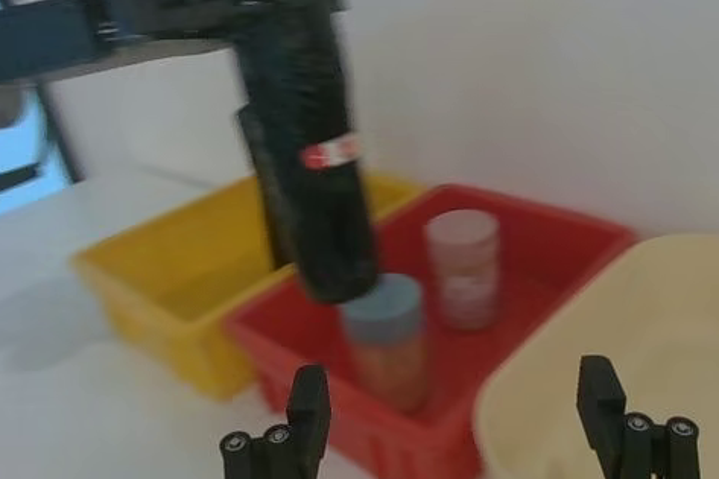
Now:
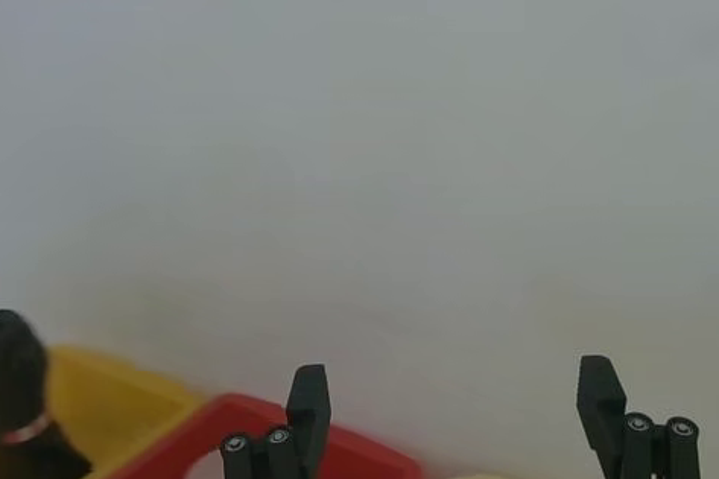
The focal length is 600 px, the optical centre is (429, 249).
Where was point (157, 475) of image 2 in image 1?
[395, 237]
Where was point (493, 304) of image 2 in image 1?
[715, 59]
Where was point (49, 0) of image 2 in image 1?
out of view
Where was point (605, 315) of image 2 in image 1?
out of view
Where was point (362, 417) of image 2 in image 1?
[571, 196]
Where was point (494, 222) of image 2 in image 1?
out of view
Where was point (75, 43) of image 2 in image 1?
out of view
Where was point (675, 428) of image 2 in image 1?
on the gripper
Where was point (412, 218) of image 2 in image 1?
out of view
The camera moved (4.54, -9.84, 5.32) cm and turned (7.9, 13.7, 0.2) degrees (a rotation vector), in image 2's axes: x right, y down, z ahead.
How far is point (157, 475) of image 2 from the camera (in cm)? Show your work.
Same point in image 1: (395, 237)
Lens distortion: small
Corrected for the turn = (395, 237) rotated by (-7.9, -13.7, -0.2) degrees = (245, 322)
Disparity in y = 322 - 475 = -153 px
Pixels from centre = 322 - 249 = 73 px
Depth = (focal length * move down - pixels from centre * move ahead) / disparity = (600 * (-9.84) - 73 * 5.32) / (-153) = (-5904 - 388.36) / (-153) = -6292.36 / (-153) = 41.1 cm
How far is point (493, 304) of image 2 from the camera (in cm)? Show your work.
Same point in image 1: (715, 59)
Lens distortion: small
Corrected for the turn = (715, 59) rotated by (-7.9, -13.7, -0.2) degrees = (548, 157)
Disparity in y = 157 - 304 = -147 px
Pixels from centre = 157 - 249 = -92 px
Depth = (focal length * move down - pixels from centre * move ahead) / disparity = (600 * (-9.84) - (-92) * 5.32) / (-147) = (-5904 - (-489.44)) / (-147) = -5414.56 / (-147) = 36.8 cm
